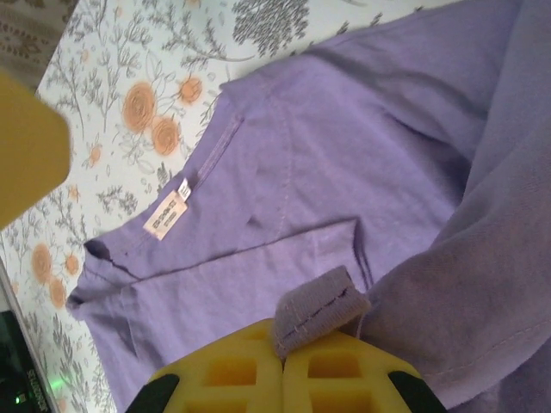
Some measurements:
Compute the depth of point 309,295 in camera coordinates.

Depth: 0.075 m.

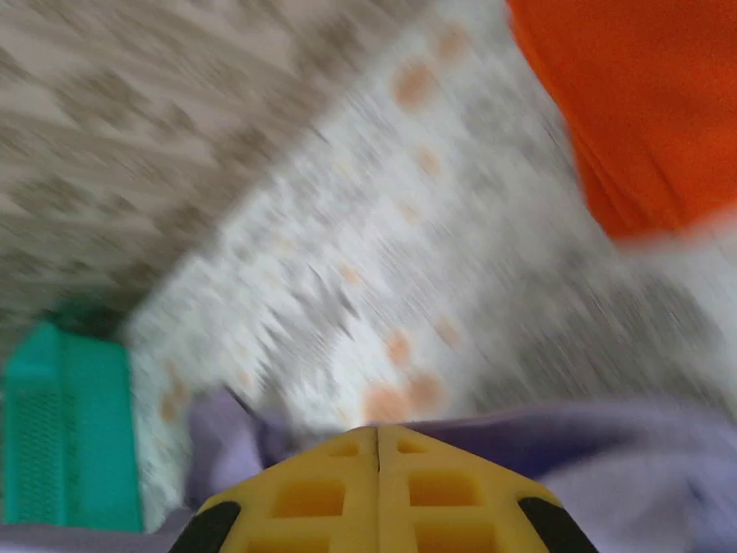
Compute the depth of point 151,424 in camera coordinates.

Depth: 0.613 m.

